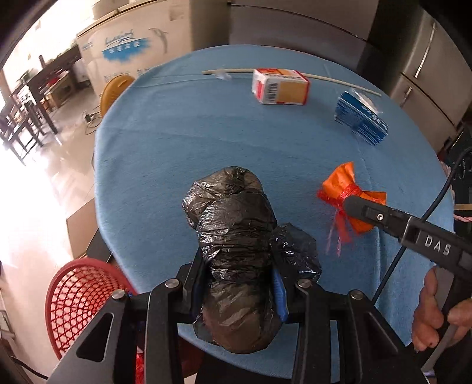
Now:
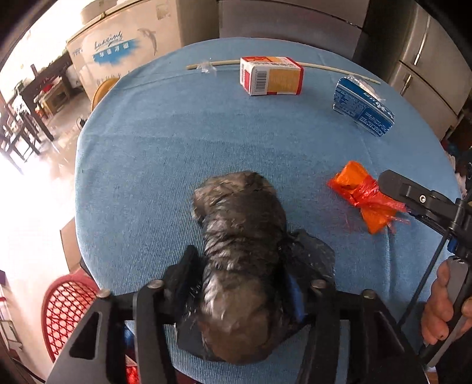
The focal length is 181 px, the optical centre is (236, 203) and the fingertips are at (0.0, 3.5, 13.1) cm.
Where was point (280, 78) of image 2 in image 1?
[289, 89]
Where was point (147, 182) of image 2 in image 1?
[167, 176]
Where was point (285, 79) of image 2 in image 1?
[293, 90]
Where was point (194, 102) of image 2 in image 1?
[211, 106]
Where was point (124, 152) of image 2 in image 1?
[145, 146]
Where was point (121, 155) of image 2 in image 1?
[142, 148]
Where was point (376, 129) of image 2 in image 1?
[371, 138]
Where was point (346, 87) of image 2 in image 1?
[346, 101]
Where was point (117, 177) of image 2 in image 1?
[139, 168]
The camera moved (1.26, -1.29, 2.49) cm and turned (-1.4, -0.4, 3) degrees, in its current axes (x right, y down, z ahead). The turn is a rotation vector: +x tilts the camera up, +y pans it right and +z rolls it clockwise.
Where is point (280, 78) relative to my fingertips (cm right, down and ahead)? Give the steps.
Match in image 1: (289, 89)
Lens distortion: too large to triangulate
Depth by eye: about 19.8 cm
Right of the camera: about 6.1 cm
Down from the camera: about -17.0 cm
Offset = (right, down, depth) - fingertips = (6.1, -17.0, 19.8) - (0.0, 3.5, 13.1) = (6.1, -20.5, 6.7) cm
Between the fingers? no
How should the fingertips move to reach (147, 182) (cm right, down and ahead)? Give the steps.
Match in image 1: (167, 176)
Lens distortion: too large to triangulate
Depth by eye: about 15.2 cm
Right of the camera: about -8.2 cm
Down from the camera: about -2.0 cm
Offset = (right, down, depth) - fingertips = (-8.2, -2.0, 15.2) - (0.0, 3.5, 13.1) = (-8.2, -5.5, 2.1) cm
Between the fingers? no
